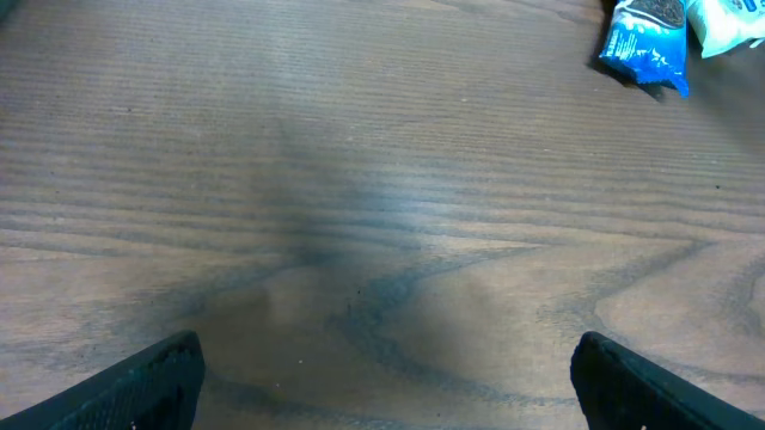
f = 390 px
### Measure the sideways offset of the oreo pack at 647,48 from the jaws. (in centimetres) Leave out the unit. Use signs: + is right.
18.0

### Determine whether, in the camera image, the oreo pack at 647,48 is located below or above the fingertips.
above

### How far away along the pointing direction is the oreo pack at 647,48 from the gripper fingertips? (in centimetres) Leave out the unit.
21.7

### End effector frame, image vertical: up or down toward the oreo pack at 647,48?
up

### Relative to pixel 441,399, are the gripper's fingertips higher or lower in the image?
higher

